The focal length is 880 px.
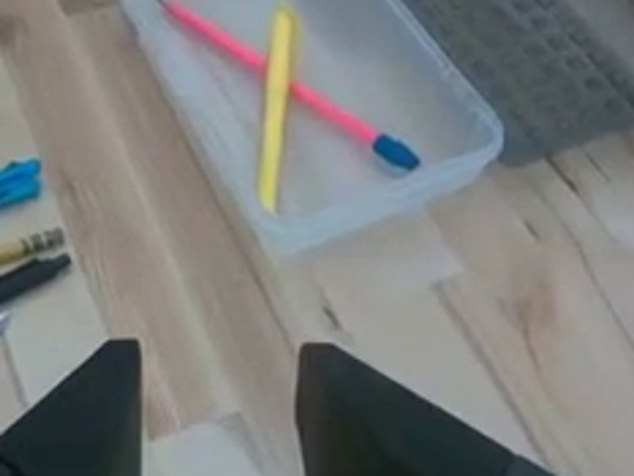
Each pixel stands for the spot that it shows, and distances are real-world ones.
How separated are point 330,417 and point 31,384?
31.8cm

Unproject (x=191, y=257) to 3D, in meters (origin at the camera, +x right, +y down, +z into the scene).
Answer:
(-0.062, 0.009, 0.433)

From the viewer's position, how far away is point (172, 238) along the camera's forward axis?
0.437m

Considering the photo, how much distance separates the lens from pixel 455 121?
0.480 metres

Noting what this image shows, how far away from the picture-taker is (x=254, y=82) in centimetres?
49.8

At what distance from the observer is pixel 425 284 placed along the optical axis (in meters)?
0.449

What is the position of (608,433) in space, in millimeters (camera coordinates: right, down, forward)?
(124, 86, 423)

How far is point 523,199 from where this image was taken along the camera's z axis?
0.488 metres

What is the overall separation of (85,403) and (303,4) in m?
0.480

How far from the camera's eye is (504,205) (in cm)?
48.4

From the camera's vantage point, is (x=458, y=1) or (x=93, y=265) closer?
(x=93, y=265)

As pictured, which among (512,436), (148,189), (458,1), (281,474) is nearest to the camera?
(281,474)

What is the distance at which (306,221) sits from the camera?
0.430 metres

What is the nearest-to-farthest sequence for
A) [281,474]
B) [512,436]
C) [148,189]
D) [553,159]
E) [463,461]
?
[463,461] < [281,474] < [512,436] < [148,189] < [553,159]

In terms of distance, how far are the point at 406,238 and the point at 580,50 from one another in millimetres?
176

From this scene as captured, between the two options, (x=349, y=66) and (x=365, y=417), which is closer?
(x=365, y=417)

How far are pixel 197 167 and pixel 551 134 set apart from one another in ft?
0.631

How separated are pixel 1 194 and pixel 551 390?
10.82 inches

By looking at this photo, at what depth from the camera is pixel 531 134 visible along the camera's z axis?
0.508 meters

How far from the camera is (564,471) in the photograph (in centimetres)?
40.9

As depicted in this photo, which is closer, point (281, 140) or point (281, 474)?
point (281, 474)

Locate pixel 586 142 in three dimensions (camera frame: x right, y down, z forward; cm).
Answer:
(13.9, -5.1, 50.8)

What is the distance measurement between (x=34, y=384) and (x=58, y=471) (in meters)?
0.334
